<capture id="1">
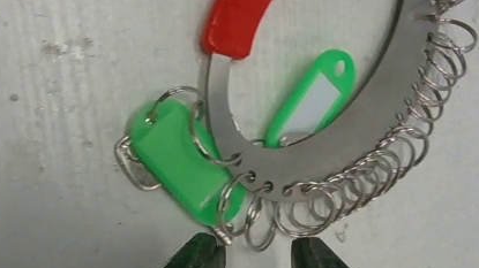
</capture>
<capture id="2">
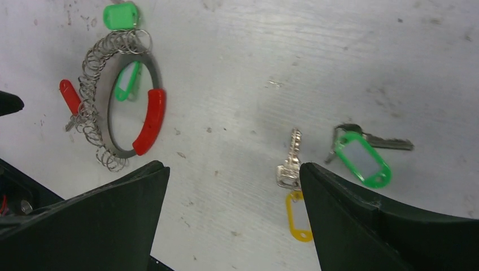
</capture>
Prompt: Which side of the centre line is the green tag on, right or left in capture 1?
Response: Right.

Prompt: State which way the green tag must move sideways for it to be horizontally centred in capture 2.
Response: Left.

